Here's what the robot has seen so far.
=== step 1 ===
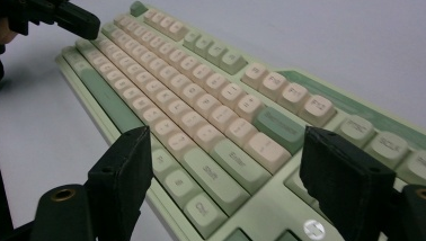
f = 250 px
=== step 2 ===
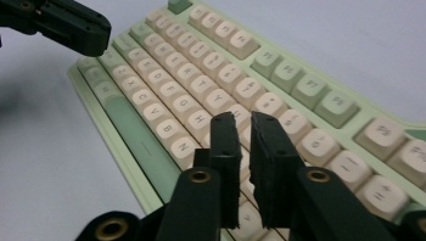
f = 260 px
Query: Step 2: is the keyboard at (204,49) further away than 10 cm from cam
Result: yep
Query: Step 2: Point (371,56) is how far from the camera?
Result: about 21.4 cm
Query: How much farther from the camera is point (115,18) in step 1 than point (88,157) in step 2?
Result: 10.4 cm
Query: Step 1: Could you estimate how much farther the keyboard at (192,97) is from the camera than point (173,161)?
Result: about 3.3 cm
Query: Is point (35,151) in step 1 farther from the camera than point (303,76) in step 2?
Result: yep
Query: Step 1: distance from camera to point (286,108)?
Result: about 17.9 cm
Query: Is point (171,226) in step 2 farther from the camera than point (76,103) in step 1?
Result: nope
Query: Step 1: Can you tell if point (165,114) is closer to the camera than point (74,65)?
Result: yep
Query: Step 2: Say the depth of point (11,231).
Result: about 18.1 cm
